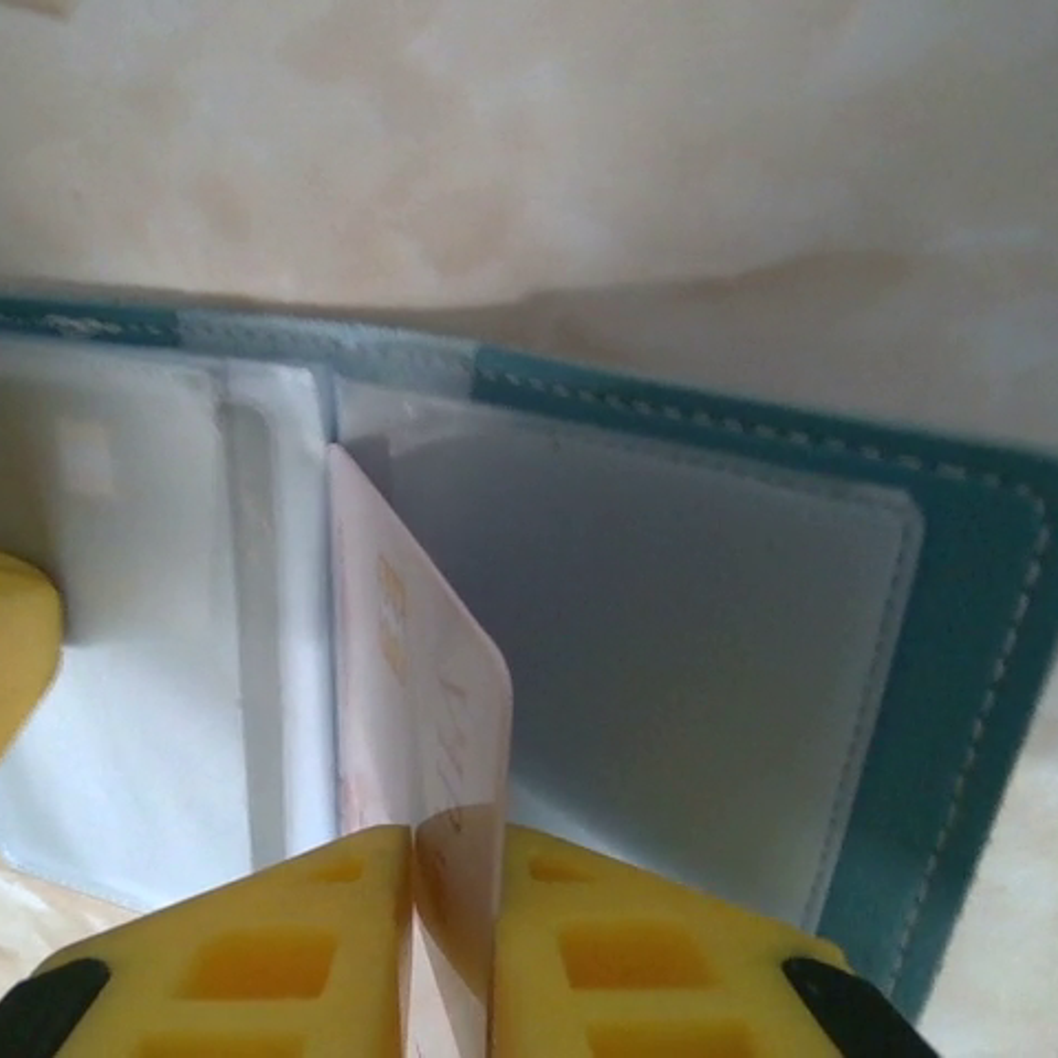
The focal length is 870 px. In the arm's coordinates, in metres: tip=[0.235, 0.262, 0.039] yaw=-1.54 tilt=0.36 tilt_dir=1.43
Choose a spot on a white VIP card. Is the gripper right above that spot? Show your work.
White VIP card: at (422, 673)
Where the gripper would land: (449, 866)
Error right in the picture ≈ -0.003 m
Error up in the picture ≈ 0.023 m
Picture right, in the arm's axes = (cos(yaw), sin(yaw)) = (cos(-1.54), sin(-1.54)) = (0.031, -1.000)
Picture up, in the arm's axes = (-sin(yaw), cos(yaw)) = (1.000, 0.031)
Move = error right × picture right + error up × picture up = -0.003 × (0.031, -1.000) + 0.023 × (1.000, 0.031) = (0.023, 0.004) m
Target = tip + move = (0.235, 0.262) + (0.023, 0.004) = (0.258, 0.266) m
Distance to move = √(0.023² + 0.004²) = 0.023 m
Lined up (within 0.02 m)? 0.023 ≥ 0.02, so no
